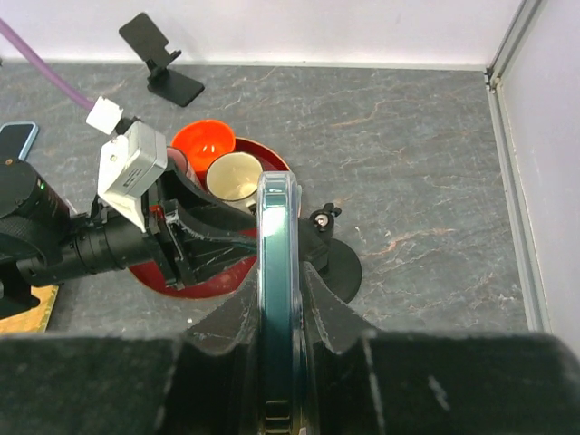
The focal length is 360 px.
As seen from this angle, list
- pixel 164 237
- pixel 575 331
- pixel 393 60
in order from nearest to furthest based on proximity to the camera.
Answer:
pixel 164 237, pixel 575 331, pixel 393 60

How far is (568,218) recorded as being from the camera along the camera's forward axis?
1.586ft

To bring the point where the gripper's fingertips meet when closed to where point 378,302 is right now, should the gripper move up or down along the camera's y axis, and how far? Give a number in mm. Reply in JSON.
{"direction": "down", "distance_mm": 98}

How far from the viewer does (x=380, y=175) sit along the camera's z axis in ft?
1.979

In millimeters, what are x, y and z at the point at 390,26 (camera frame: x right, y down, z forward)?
(200, -376, 690)

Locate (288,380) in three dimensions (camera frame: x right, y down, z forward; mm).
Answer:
(0, 42, 91)

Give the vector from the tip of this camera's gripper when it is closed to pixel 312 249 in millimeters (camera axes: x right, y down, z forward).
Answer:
(26, 11, 207)

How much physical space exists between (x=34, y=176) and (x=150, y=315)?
32.8 cm

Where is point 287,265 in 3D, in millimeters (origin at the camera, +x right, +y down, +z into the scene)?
(0, 13, 97)

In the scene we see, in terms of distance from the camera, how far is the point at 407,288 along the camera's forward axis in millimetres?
506

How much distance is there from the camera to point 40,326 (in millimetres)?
494

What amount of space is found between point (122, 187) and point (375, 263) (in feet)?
1.267

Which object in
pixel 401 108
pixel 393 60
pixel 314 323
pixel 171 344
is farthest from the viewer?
pixel 393 60

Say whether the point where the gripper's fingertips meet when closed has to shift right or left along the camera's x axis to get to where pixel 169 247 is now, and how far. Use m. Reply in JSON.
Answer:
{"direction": "left", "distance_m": 0.100}

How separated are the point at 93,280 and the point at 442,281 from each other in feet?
1.747

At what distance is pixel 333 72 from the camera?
0.738 metres

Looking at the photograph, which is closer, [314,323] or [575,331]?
[314,323]

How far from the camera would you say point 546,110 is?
0.554m

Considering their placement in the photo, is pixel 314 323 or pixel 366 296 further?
pixel 366 296

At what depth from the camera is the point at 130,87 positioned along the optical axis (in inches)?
30.40

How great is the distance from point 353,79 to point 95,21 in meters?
0.575

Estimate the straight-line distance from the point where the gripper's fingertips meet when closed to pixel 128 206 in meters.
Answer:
0.159

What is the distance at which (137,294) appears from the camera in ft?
1.769

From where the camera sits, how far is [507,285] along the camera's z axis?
1.626 ft

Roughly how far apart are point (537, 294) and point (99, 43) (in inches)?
39.16

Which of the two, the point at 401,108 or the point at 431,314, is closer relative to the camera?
the point at 431,314

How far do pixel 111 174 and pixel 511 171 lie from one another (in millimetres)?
606
